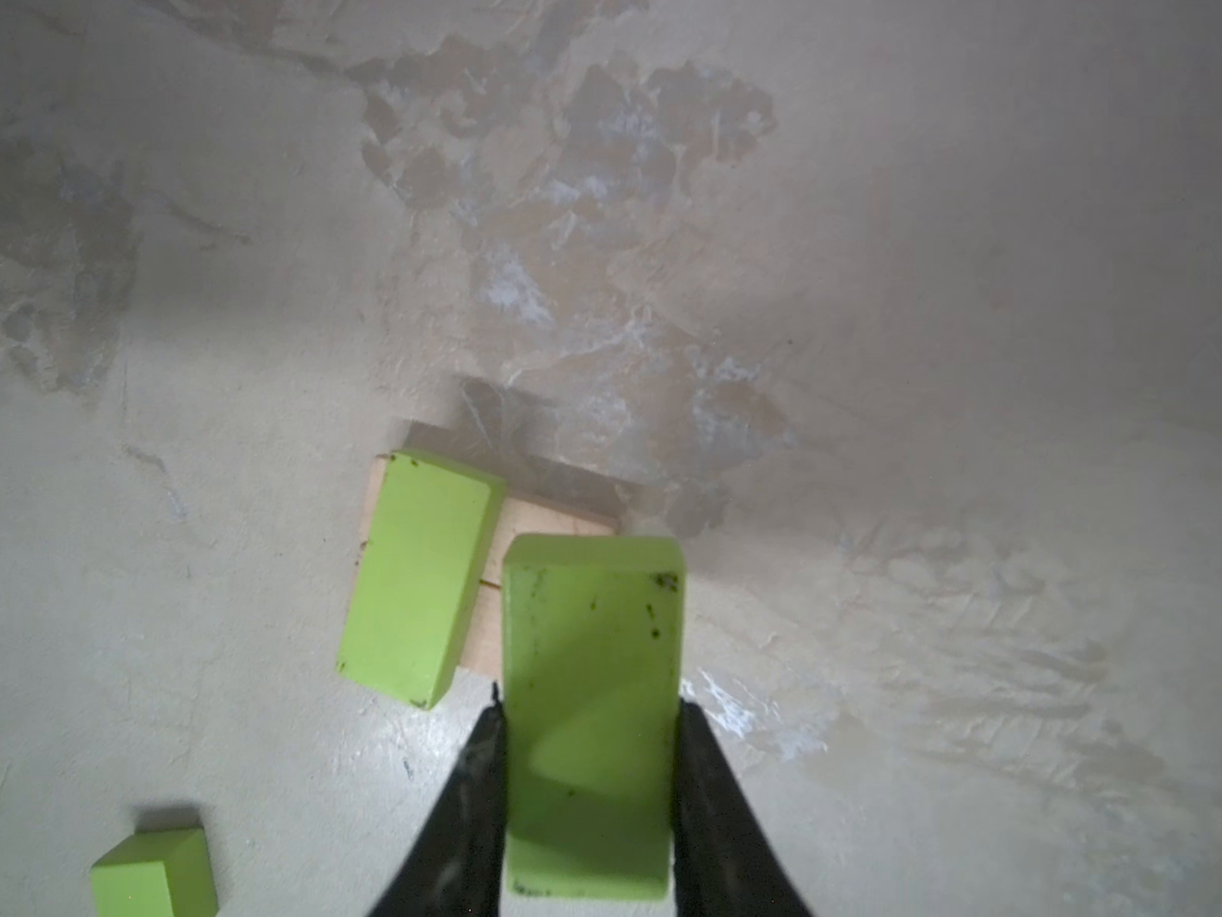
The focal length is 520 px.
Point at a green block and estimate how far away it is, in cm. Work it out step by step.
Position in the image: (592, 594)
Edge pixels: (505, 712), (675, 720)
Size in the image = sqrt((675 - 505)**2 + (720 - 712)**2) = 170 px
Real size ~ 2.8 cm
Distance from the camera = focal length * real size / size in the image = 520 * 2.8 / 170 = 8.6 cm
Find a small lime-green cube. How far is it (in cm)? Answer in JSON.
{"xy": [151, 876], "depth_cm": 17.1}
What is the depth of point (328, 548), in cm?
17.5
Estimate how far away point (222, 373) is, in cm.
17.9
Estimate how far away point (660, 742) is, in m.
0.086
